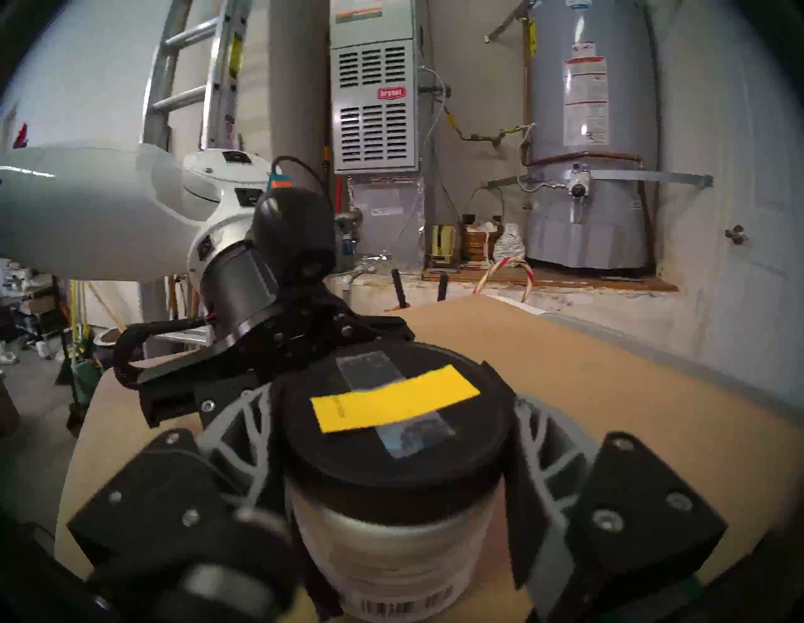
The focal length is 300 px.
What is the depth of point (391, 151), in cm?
119.4
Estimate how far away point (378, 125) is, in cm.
117.3
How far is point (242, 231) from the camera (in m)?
0.172
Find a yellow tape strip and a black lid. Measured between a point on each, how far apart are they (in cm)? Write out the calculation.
Yellow tape strip: pixel (393, 405), depth ≈ 8.9 cm
Black lid: pixel (405, 440), depth ≈ 7.6 cm
Difference in the image plane ≈ 0.6 cm
Depth difference = 8.9 − 7.6 = 1.3 cm
Total distance = √(difference in the image plane² + depth difference²) = √(0.6² + 1.3²) = 1.4 cm
